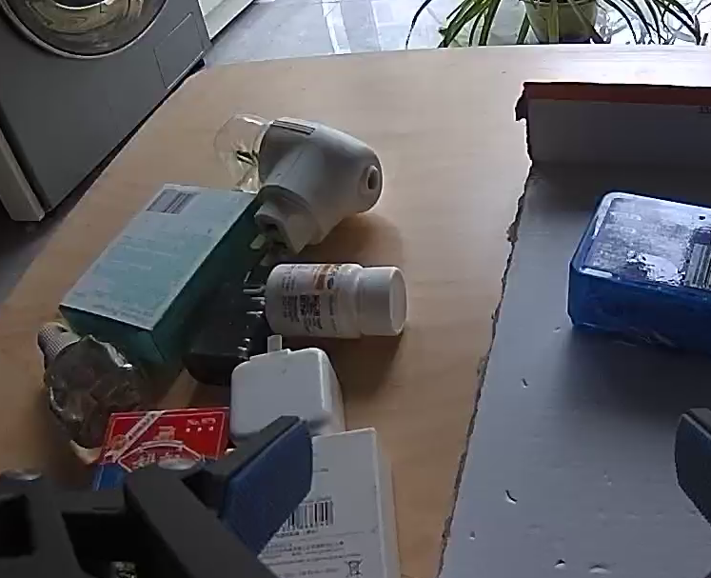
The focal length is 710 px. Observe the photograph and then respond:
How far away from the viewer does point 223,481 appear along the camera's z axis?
101 millimetres

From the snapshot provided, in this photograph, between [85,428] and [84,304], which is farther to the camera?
[84,304]

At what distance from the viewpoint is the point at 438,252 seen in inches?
13.01

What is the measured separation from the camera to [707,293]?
9.07 inches

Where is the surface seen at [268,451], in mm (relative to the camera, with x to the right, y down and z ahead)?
(-15, 27, 115)

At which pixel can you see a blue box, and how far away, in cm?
[679,276], 23.9 cm

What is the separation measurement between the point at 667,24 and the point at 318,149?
37.88 inches

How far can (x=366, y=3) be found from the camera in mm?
1550

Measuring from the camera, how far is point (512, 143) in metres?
0.380

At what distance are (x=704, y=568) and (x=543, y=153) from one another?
0.740 ft

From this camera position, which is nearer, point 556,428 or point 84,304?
point 556,428

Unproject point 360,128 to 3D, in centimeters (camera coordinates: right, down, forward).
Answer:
(0.1, -9.8, 42.9)

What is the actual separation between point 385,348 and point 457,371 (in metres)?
0.034

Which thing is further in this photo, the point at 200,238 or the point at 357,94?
the point at 357,94

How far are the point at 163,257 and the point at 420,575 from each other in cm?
18.8

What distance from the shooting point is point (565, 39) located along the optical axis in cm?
111.4

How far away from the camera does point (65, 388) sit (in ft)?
0.939

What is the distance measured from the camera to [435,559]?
222mm
